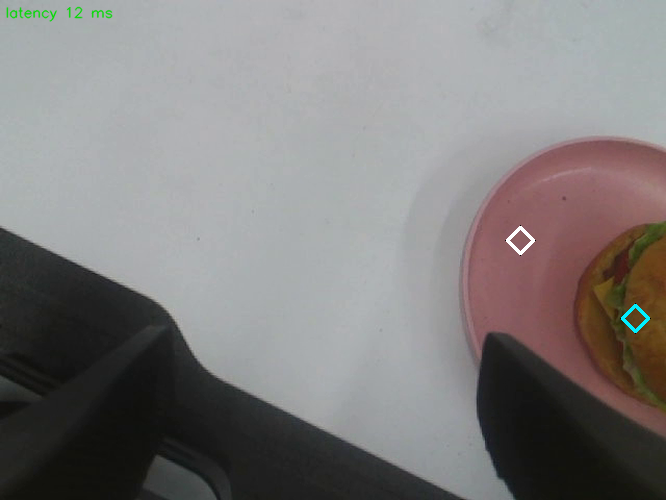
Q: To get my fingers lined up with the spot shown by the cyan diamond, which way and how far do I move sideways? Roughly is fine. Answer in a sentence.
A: Relative to the jaws, the side-to-side position of the spot shown by the cyan diamond is 0.15 meters right.
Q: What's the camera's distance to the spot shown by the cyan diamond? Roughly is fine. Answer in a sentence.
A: The camera's distance to the spot shown by the cyan diamond comes out to 0.26 meters.
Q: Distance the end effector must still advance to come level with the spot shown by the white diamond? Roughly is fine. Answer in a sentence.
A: The gripper's remaining advance to be level with the spot shown by the white diamond is 0.21 meters.
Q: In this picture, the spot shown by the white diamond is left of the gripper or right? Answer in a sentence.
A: To center on the spot shown by the white diamond, the arm must translate right.
